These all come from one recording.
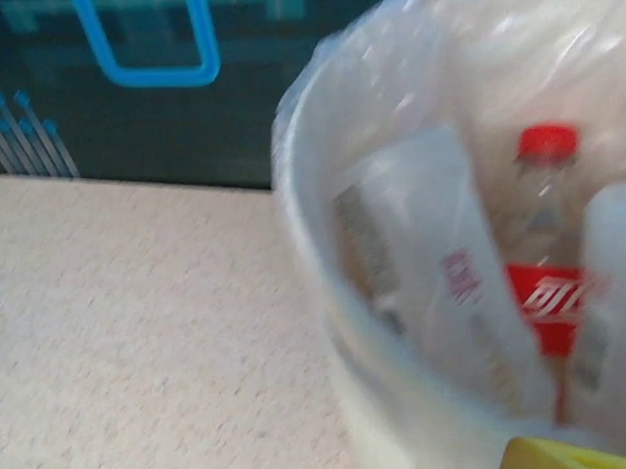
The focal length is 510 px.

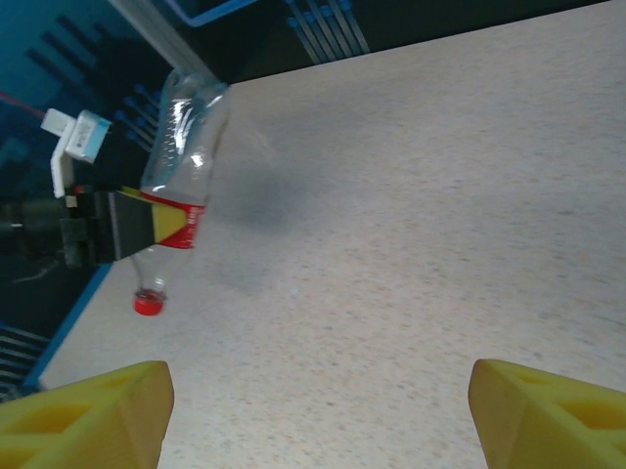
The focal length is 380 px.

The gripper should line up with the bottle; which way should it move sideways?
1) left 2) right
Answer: 1) left
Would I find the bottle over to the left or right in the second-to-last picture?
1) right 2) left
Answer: 1) right
